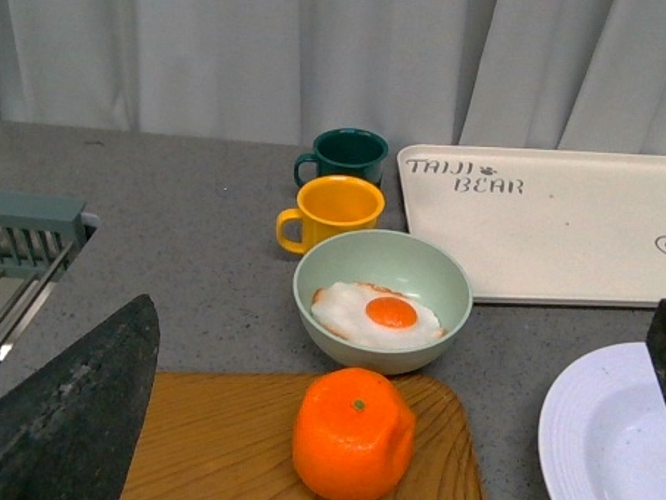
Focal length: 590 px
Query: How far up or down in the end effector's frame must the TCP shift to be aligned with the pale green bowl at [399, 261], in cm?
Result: down: 22
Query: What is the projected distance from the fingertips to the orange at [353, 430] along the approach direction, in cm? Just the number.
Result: 14
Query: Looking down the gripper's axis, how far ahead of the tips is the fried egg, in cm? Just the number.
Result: 27
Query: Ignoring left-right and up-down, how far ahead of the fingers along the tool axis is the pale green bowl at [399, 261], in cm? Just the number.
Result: 33
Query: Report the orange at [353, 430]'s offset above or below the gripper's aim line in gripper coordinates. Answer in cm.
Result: down: 20
